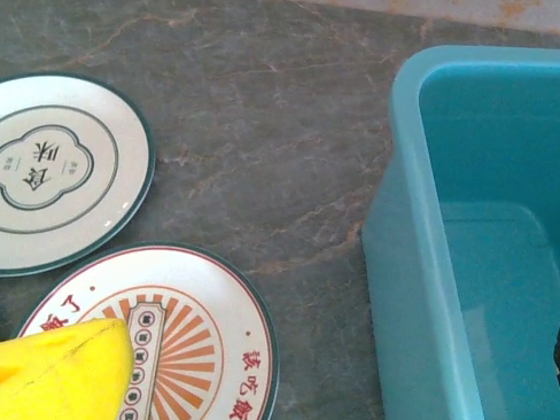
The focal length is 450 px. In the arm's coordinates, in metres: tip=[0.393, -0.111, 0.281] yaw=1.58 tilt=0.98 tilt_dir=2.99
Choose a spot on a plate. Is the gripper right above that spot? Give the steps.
Plate: at (64, 152)
Where the gripper would land: (261, 398)
Gap right in the picture ≈ -0.177 m
Gap up in the picture ≈ 0.183 m
Picture right, in the arm's axes = (cos(yaw), sin(yaw)) = (cos(1.58), sin(1.58)) = (-0.009, 1.000)
Picture up, in the arm's axes = (-sin(yaw), cos(yaw)) = (-1.000, -0.009)
Move = gap right × picture right + gap up × picture up = -0.177 × (-0.009, 1.000) + 0.183 × (-1.000, -0.009) = (-0.181, -0.179) m
Target = tip + move = (0.393, -0.111) + (-0.181, -0.179) = (0.212, -0.290) m
Length of the move = √((-0.181)² + (-0.179)²) = 0.255 m
Lined up (within 0.02 m)? 0.255 ≥ 0.02, so no
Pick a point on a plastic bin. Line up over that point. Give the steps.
Plastic bin: at (541, 197)
Where the gripper would land: (261, 398)
Gap right in the picture ≈ 0.240 m
Gap up in the picture ≈ 0.164 m
Picture right, in the arm's axes = (cos(yaw), sin(yaw)) = (cos(1.58), sin(1.58)) = (-0.009, 1.000)
Picture up, in the arm's axes = (-sin(yaw), cos(yaw)) = (-1.000, -0.009)
Move = gap right × picture right + gap up × picture up = 0.240 × (-0.009, 1.000) + 0.164 × (-1.000, -0.009) = (-0.166, 0.239) m
Target = tip + move = (0.393, -0.111) + (-0.166, 0.239) = (0.227, 0.128) m
Length of the move = √((-0.166)² + 0.239²) = 0.291 m
Lined up already (within 0.02 m)? 0.291 ≥ 0.02, so no
